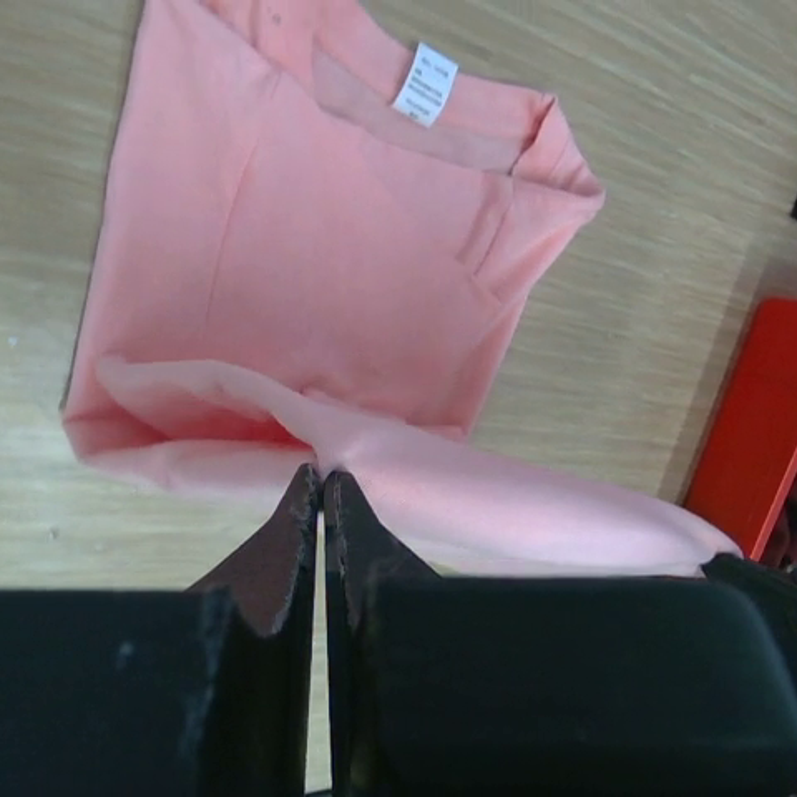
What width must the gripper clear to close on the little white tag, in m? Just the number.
0.023
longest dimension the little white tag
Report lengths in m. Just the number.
0.036
